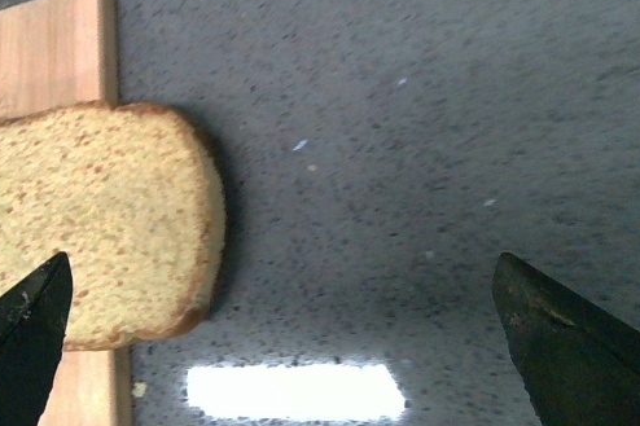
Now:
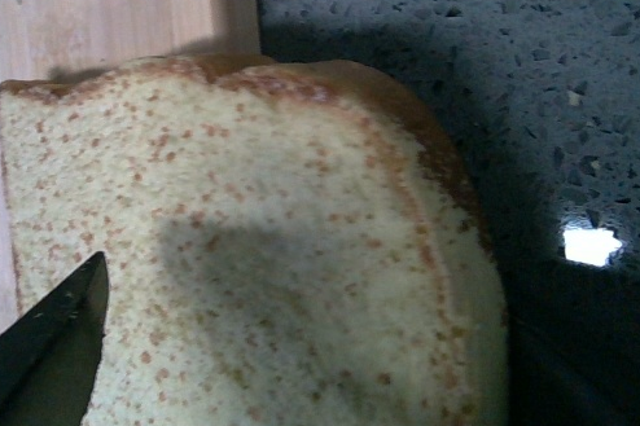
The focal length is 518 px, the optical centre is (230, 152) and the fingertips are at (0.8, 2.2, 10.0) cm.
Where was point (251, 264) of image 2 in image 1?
[126, 182]
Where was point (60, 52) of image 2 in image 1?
out of view
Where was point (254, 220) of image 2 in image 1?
[128, 163]
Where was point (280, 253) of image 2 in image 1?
[139, 174]
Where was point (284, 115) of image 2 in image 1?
[145, 119]
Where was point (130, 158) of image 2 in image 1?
[61, 147]
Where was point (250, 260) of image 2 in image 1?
[126, 180]
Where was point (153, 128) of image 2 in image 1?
[78, 131]
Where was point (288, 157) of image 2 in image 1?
[145, 135]
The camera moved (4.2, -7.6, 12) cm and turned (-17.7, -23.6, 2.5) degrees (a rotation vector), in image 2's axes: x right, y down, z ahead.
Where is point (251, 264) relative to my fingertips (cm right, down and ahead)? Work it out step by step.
Same point in image 1: (126, 182)
Lens distortion: small
Corrected for the turn = (126, 182) rotated by (17.7, 23.6, -2.5) degrees = (342, 16)
Shift in y = 16 - 264 = -248 px
Pixels from centre = 16 - 152 = -136 px
Depth = (focal length * move down - pixels from centre * move ahead) / shift = (518 * (-7.6) - (-136) * 12) / (-248) = (-3936.8 - (-1632)) / (-248) = -2304.8 / (-248) = 9.3 cm
Right of the camera = (x - centre x) * depth / focal length = (251 - 230) * 9.3 / 518 = 0.4 cm
Down from the camera = (y - centre y) * depth / focal length = (264 - 152) * 9.3 / 518 = 2.0 cm
From the fingertips = (right, down, depth) - fingertips = (0.4, 2.0, 9.3) - (0.8, 2.2, 10.0) = (-0.4, -0.2, -0.7) cm
Would the fingertips close on that exact spot? yes
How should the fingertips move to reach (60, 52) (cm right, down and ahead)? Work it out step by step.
Same point in image 1: out of view, so can't triangulate
Estimated depth ~ 16.4 cm
Right of the camera = (x - centre x) * depth / focal length = (60 - 230) * 16.4 / 518 = -5.4 cm
Down from the camera = (y - centre y) * depth / focal length = (52 - 152) * 16.4 / 518 = -3.2 cm
From the fingertips = (right, down, depth) - fingertips = (-5.4, -3.2, 16.4) - (0.8, 2.2, 10.0) = (-6.2, -5.4, 6.4) cm
Would the fingertips close on that exact spot? no
